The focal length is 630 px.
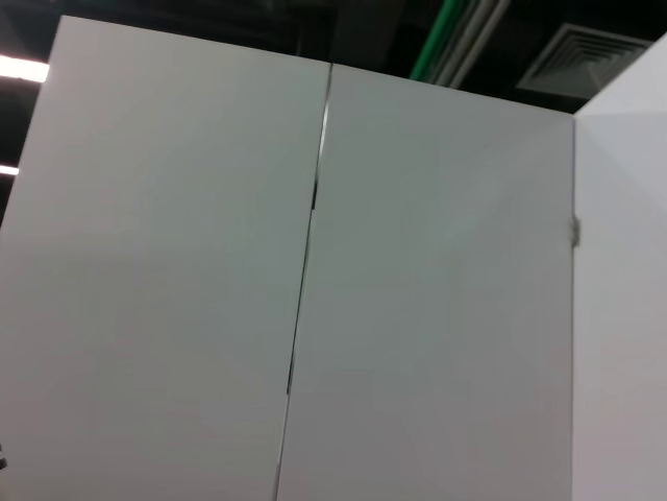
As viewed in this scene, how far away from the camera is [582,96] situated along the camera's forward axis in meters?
4.071

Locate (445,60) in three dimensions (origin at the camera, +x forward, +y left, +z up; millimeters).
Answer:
(3399, -561, 1029)

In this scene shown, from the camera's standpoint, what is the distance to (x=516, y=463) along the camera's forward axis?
85.4 cm

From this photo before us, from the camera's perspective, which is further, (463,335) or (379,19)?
(379,19)

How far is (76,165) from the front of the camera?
86.0 centimetres

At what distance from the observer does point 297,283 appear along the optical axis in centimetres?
87.0

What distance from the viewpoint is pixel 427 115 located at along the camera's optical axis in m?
0.995

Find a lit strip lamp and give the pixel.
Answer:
[22, 70]

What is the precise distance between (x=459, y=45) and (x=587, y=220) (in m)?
2.468

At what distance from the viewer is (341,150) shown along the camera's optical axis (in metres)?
0.946

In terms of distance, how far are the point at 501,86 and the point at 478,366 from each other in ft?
11.123

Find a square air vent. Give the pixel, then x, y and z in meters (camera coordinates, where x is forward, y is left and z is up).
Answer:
(584,56), at (3.657, -1.396, 1.120)

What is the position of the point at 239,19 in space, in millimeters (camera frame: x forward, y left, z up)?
(3589, 573, 1314)

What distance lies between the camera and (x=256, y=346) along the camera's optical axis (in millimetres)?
833

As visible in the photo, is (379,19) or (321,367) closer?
(321,367)

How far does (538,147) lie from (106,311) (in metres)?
0.693

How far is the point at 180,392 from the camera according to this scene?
796mm

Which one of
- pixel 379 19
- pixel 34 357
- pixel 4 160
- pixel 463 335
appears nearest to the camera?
pixel 34 357

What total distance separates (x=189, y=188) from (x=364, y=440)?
416mm

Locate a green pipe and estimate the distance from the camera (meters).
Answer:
[439, 42], 3.349 meters
